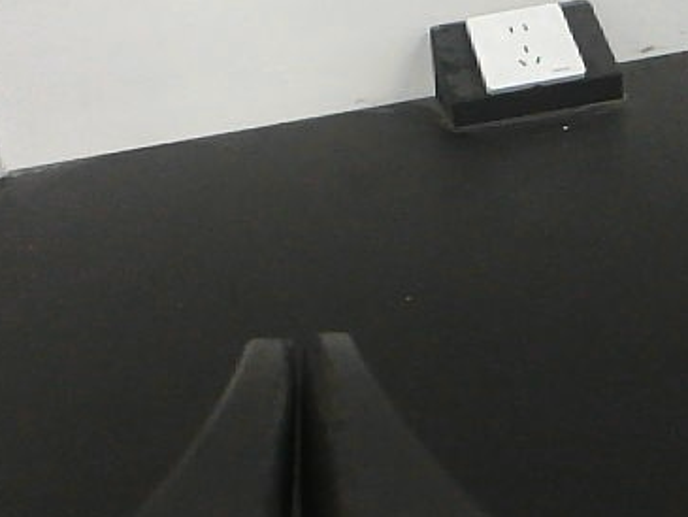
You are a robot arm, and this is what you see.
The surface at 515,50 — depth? Close to 80.1 centimeters.
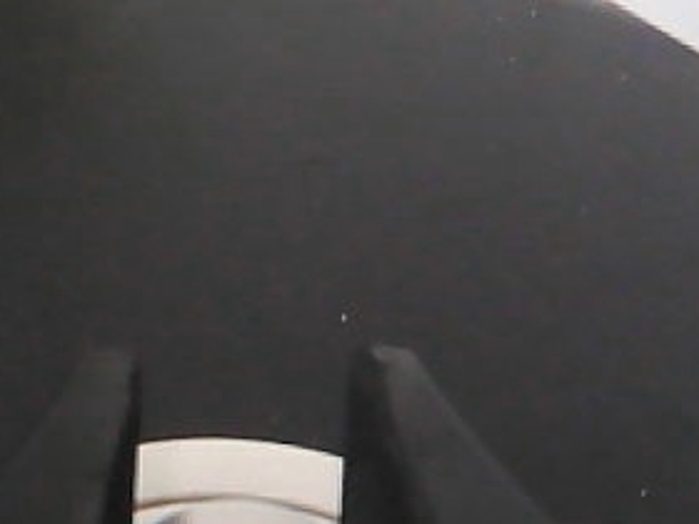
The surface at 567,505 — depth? Close to 41.4 centimeters.
